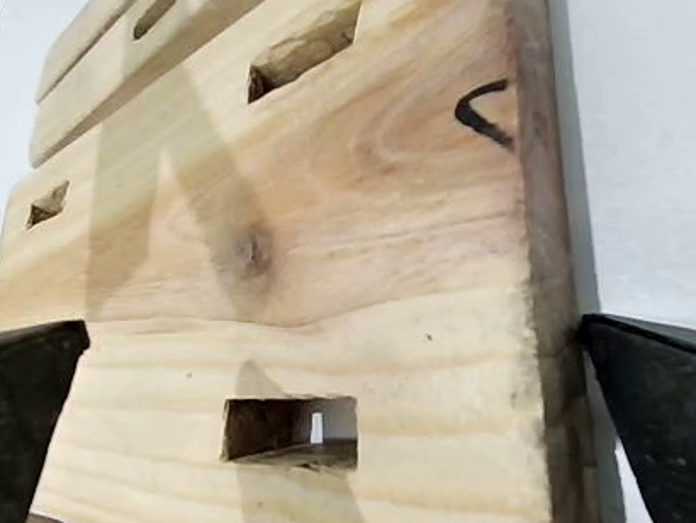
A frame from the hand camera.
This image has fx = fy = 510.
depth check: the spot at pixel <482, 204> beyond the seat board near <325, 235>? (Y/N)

N.

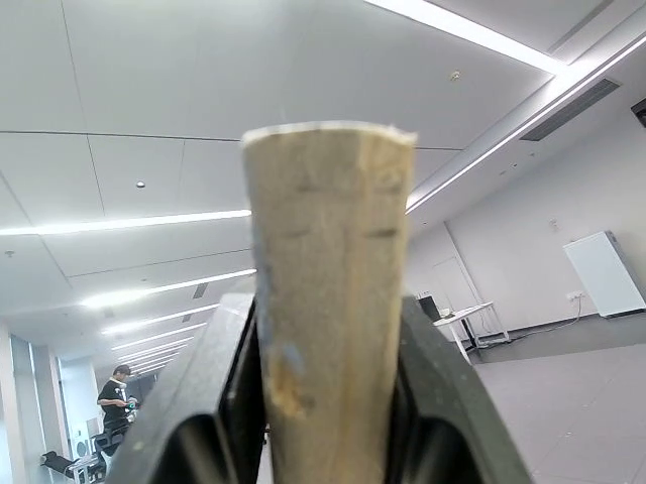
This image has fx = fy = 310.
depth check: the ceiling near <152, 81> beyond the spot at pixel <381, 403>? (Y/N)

Y.

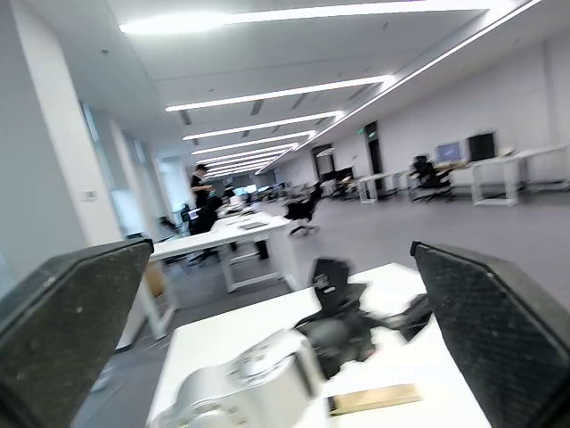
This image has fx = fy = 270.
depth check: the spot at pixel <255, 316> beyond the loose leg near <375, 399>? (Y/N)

Y.

